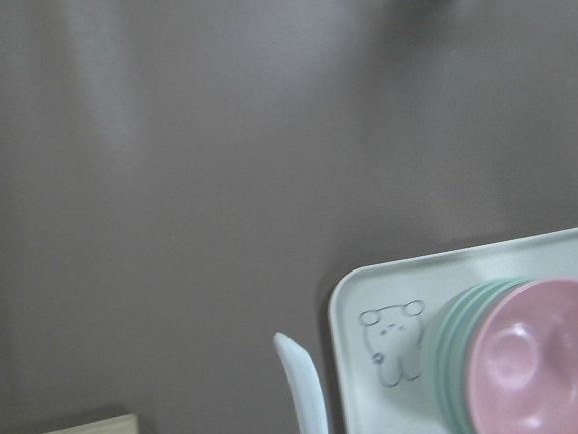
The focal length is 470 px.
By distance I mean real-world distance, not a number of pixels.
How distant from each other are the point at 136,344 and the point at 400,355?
0.692 ft

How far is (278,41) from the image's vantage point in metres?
0.40

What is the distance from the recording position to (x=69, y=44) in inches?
13.87

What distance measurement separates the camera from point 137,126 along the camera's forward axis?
0.36 m

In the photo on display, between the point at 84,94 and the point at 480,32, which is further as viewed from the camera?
the point at 480,32

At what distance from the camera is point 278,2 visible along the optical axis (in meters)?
0.41

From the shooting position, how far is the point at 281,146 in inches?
15.34

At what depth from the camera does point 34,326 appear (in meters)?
0.32

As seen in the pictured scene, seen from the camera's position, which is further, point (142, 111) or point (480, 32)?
point (480, 32)

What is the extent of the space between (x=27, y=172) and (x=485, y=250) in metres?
0.38

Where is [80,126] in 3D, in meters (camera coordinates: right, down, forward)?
(-0.153, -0.066, 0.345)

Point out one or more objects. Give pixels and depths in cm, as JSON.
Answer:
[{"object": "spoon", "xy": [302, 391], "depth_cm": 16.7}]

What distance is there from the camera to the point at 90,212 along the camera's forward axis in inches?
13.29

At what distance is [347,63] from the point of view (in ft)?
1.38

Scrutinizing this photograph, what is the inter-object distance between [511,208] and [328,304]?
209 mm

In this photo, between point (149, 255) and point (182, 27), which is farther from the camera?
point (182, 27)

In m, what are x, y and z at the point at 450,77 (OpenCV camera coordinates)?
(0.154, -0.133, 0.452)

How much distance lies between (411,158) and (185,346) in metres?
0.25
